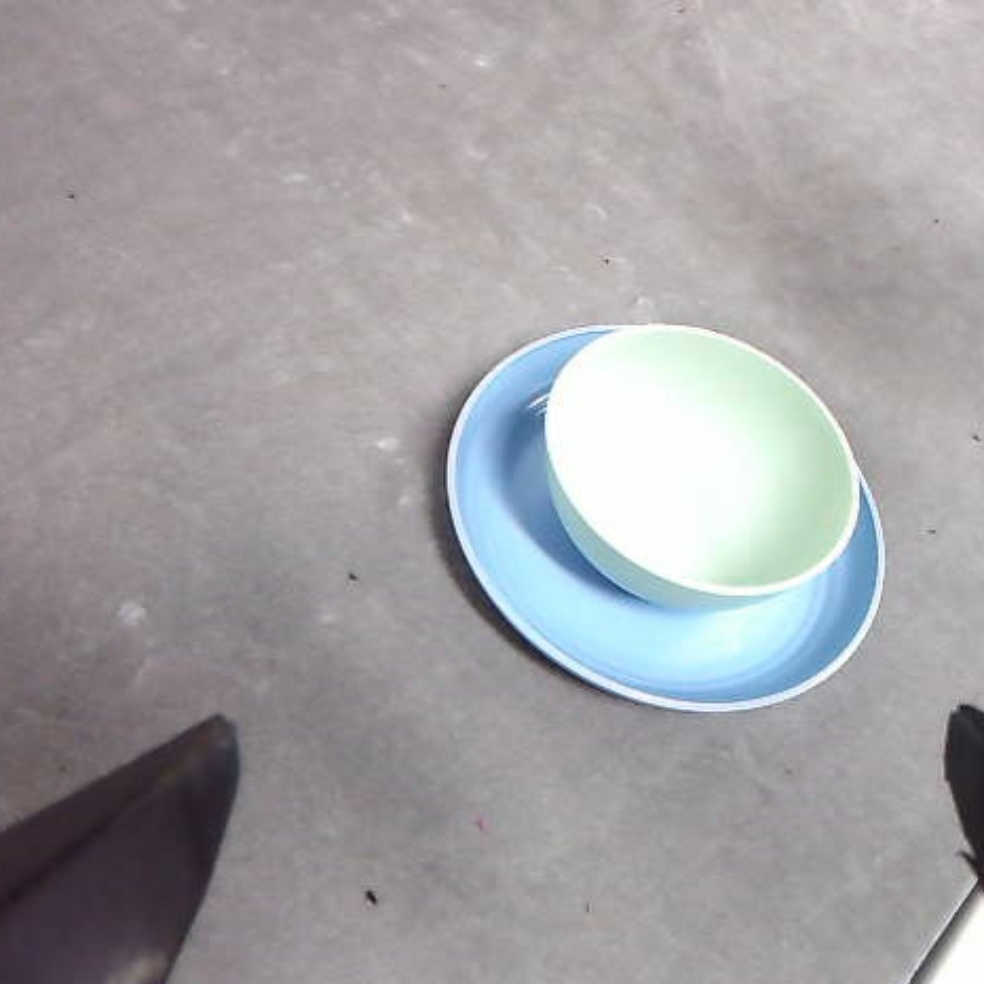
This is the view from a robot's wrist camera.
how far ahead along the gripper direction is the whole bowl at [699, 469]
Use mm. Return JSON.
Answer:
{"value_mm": 342}
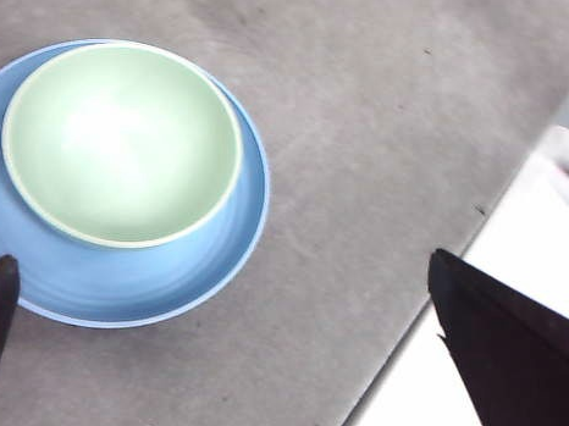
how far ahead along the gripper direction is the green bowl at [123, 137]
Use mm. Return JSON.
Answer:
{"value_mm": 253}
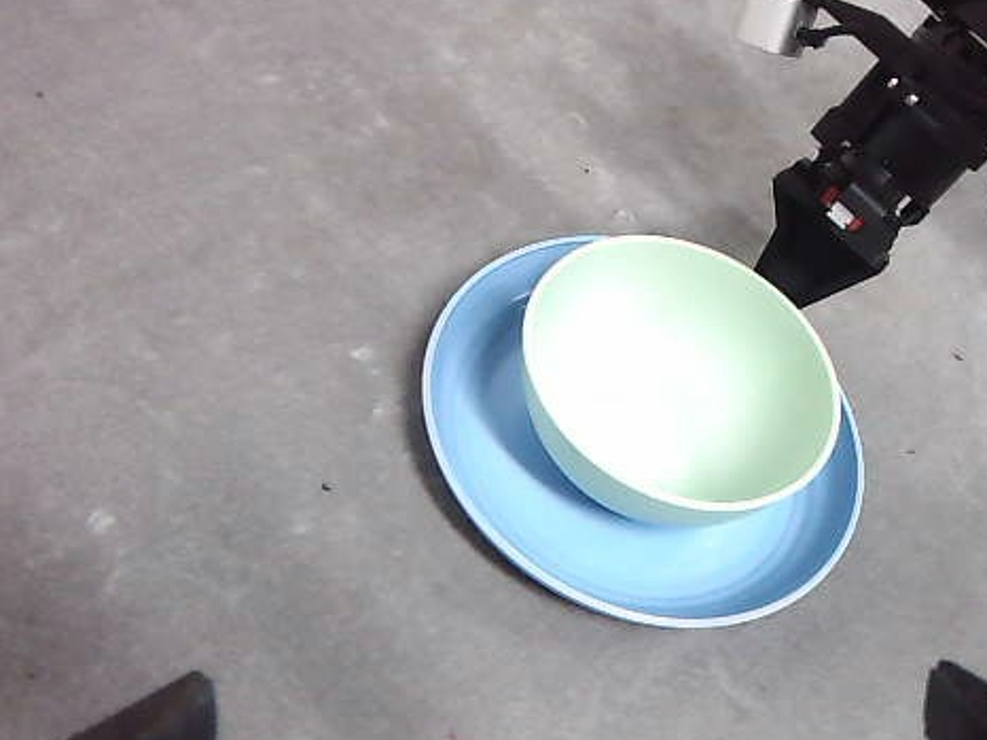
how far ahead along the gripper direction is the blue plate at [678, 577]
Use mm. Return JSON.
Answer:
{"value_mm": 252}
